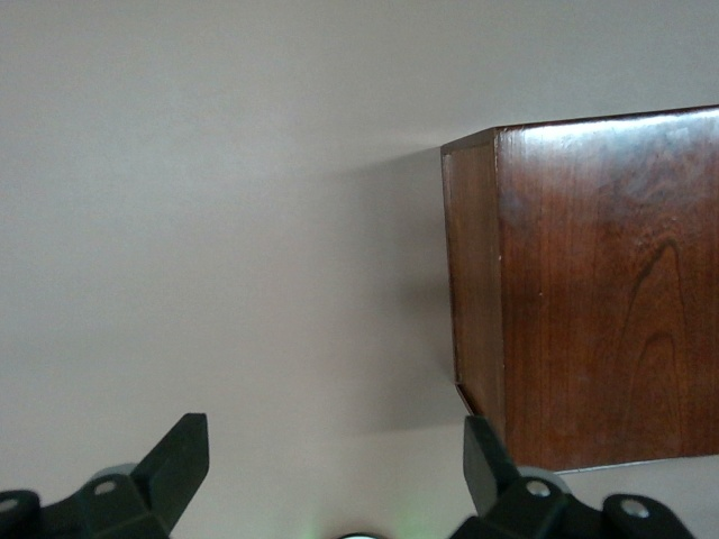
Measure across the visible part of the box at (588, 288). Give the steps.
True size ≈ 33.9 cm
Edges: (578, 120), (600, 465)
Size in the image = √((600 − 578)² + (465 − 120)²) = 346 px
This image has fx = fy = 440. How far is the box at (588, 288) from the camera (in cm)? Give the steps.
Depth = focal length × true size / size in the image = 440 × 33.9 / 346 = 43.1 cm
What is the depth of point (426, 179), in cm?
58.3
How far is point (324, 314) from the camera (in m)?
0.616
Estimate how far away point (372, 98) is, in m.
0.559
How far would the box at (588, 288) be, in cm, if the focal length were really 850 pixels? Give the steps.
Depth = focal length × true size / size in the image = 850 × 33.9 / 346 = 83.3 cm
